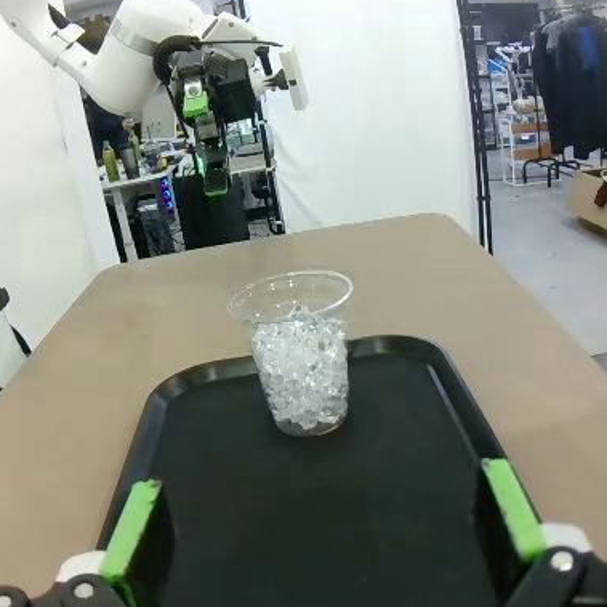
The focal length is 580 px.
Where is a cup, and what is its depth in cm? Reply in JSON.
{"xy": [300, 351], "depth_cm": 39.6}
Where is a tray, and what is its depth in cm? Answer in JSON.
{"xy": [329, 548], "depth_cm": 32.2}
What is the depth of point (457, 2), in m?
2.232
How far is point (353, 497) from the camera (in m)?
0.360
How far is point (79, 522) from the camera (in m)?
0.375
